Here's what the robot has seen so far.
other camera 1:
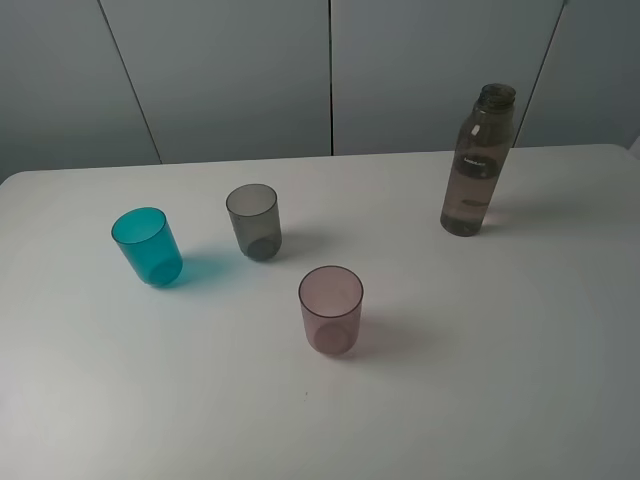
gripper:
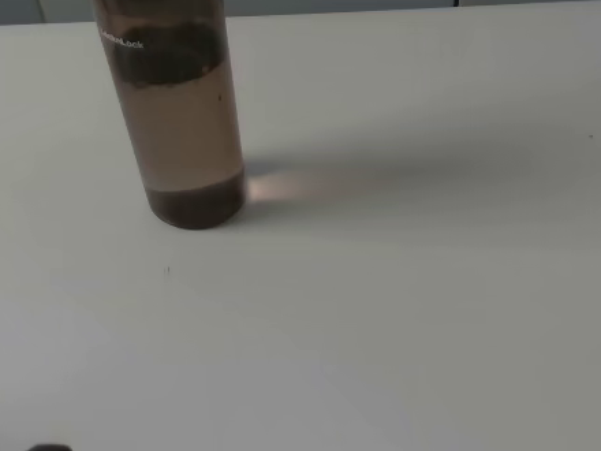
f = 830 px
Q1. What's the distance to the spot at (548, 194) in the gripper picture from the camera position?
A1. 523 mm

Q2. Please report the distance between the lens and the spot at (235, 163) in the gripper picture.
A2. 493 mm

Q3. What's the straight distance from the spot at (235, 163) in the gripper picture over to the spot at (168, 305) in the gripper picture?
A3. 93 mm

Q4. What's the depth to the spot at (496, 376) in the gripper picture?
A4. 426 mm

